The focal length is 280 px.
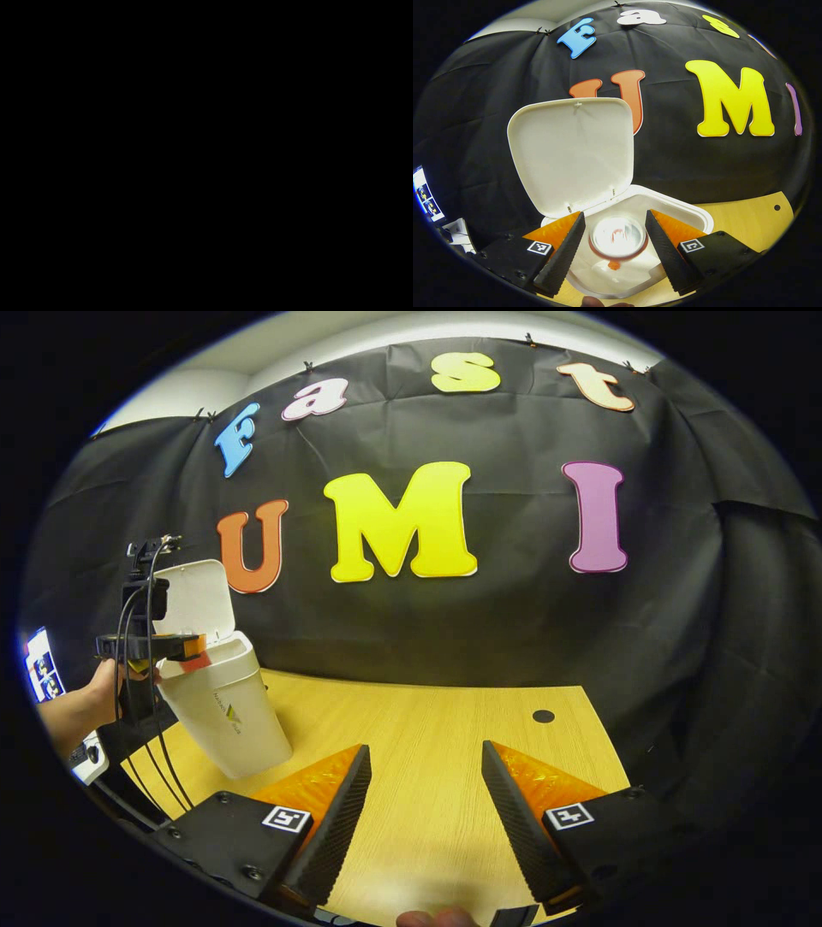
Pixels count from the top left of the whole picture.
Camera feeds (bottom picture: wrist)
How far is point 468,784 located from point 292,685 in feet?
2.001

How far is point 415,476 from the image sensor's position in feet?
1.731

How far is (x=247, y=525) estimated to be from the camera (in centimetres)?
65.5

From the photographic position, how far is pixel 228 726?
1.194 feet

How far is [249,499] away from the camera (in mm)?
637

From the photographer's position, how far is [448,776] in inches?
16.02

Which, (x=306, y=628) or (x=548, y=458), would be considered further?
(x=306, y=628)

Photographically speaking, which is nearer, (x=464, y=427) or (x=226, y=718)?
(x=226, y=718)

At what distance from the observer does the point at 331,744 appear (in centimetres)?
52.1

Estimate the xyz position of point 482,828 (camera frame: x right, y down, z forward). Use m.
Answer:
(0.101, 0.353, 0.282)

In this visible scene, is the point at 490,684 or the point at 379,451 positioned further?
the point at 490,684

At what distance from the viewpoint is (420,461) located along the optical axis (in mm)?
525

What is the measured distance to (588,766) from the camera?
0.354 m

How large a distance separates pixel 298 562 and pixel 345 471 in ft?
0.950

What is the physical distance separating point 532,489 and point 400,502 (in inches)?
11.27

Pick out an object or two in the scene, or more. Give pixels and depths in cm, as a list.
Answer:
- wooden table (426, 713): 60.4 cm
- bin (229, 713): 36.7 cm

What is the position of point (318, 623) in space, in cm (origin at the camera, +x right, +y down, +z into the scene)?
(-24.7, 1.3, 69.9)

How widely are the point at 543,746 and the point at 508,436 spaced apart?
0.773 meters
